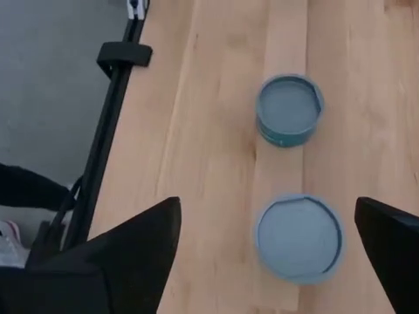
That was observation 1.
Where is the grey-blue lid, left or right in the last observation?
Right.

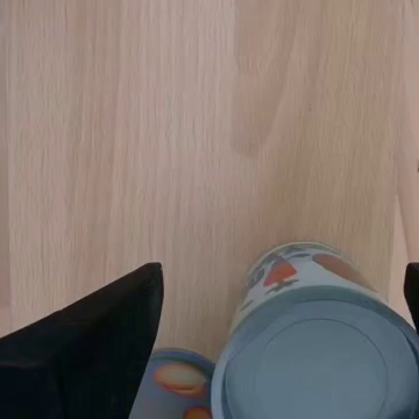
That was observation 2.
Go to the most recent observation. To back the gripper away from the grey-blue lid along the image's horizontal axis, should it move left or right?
Left.

